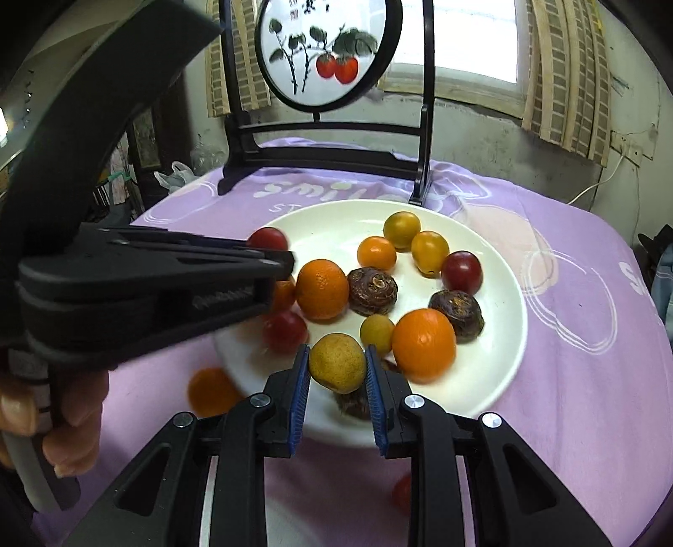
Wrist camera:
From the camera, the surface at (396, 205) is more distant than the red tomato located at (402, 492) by 17.9 centimetres.
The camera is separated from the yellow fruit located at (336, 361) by 10.3 centimetres.
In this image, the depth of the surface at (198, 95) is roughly 100.0 centimetres.
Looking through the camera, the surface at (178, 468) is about 4.2 centimetres away.
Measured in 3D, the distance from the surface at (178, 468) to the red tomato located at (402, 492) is 11.8 centimetres.
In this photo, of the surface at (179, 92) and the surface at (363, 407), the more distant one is the surface at (179, 92).
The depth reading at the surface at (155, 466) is 4.3 centimetres.
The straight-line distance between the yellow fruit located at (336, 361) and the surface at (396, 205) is 23.0 centimetres.
